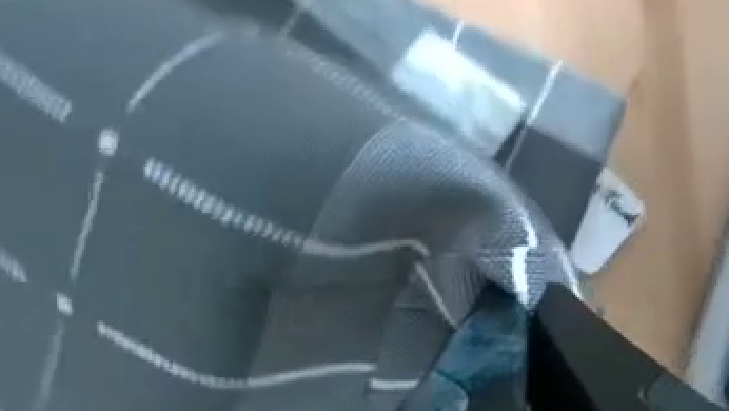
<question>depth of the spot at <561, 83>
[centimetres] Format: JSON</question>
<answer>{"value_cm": 22.4}</answer>
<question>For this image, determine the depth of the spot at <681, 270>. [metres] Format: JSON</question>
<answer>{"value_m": 0.224}</answer>
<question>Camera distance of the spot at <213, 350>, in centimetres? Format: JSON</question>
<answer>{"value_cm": 15.7}</answer>
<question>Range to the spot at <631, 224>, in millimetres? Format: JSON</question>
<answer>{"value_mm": 223}</answer>
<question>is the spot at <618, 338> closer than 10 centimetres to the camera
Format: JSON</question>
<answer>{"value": true}</answer>
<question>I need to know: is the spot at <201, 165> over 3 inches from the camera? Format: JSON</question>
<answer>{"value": true}</answer>
